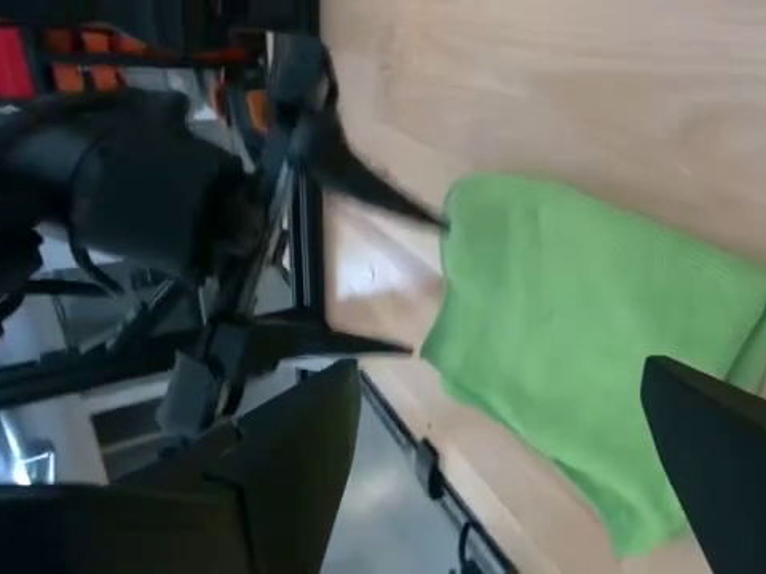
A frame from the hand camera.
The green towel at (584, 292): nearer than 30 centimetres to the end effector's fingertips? Yep.
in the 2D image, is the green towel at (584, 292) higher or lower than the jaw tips Higher.
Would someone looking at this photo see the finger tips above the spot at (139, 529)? Yep.
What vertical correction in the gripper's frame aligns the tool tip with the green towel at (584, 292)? 4.2 centimetres down.
